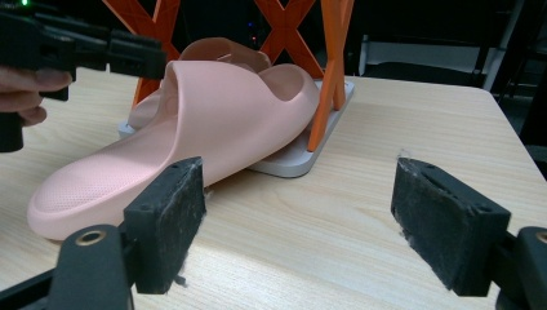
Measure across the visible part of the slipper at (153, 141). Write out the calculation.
Physical span: about 24.3 cm
Endpoints: (29, 204), (301, 68)
Span in pixels = sqrt((301 - 29)^2 + (204 - 68)^2) = 304 px
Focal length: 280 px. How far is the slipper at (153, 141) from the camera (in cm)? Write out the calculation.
Distance = focal length * physical span / span in pixels = 280 * 24.3 / 304 = 22.4 cm
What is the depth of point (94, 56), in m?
0.19
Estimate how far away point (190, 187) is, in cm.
8.5
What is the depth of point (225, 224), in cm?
21.1
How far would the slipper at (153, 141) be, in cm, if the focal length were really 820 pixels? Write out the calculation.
Distance = focal length * physical span / span in pixels = 820 * 24.3 / 304 = 65.5 cm
